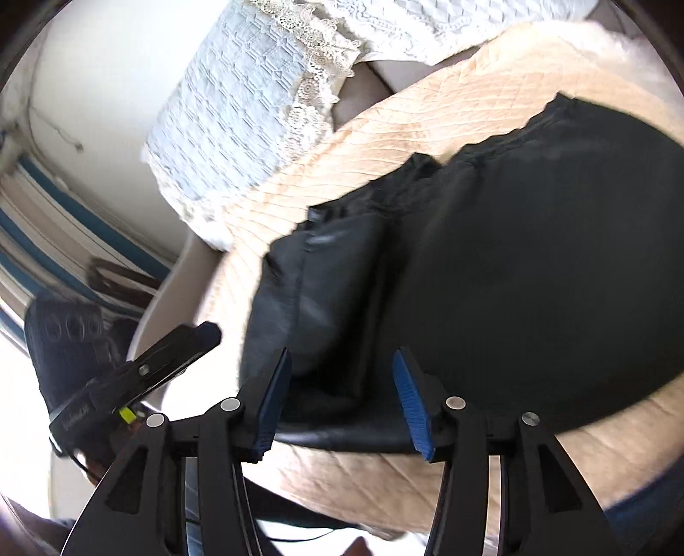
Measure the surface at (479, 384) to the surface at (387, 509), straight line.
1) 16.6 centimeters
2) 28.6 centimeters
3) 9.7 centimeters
3
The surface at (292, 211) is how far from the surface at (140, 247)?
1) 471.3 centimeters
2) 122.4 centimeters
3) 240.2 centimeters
2
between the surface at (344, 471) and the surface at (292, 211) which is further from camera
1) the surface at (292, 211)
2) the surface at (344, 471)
1
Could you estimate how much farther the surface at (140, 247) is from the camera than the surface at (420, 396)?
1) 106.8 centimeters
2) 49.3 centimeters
1
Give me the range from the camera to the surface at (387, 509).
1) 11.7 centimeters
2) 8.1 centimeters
1
